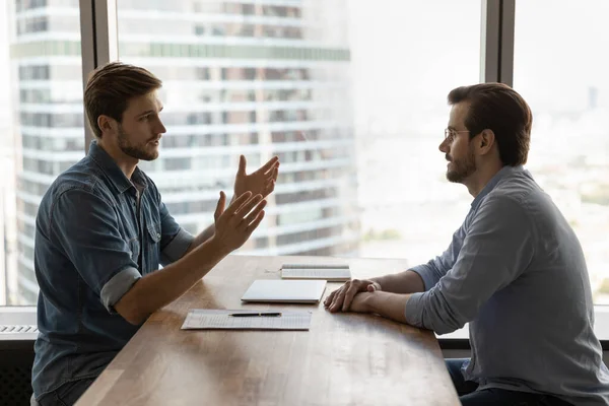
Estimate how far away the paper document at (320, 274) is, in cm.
253.1
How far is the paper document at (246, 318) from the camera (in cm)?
194.0
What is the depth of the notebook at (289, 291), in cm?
224.2
